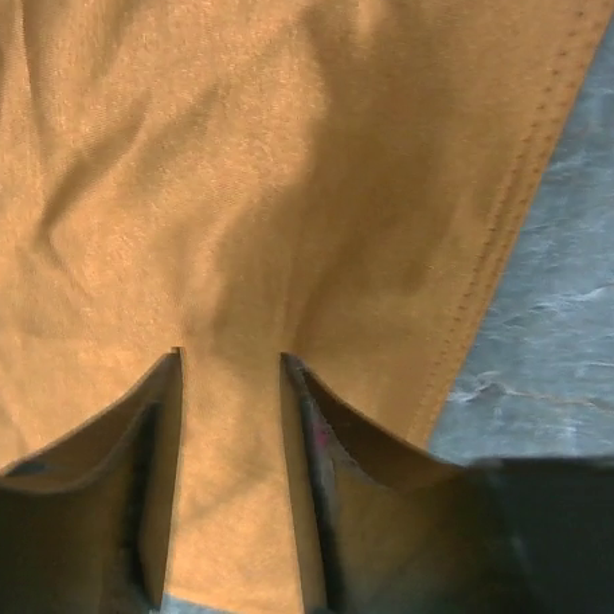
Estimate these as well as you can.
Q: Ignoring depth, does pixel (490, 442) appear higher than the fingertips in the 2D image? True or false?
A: False.
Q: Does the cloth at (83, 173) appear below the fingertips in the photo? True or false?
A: False.
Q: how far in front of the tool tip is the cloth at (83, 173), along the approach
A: Close to 4 centimetres.
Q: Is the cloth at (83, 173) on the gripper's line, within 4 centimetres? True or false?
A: False
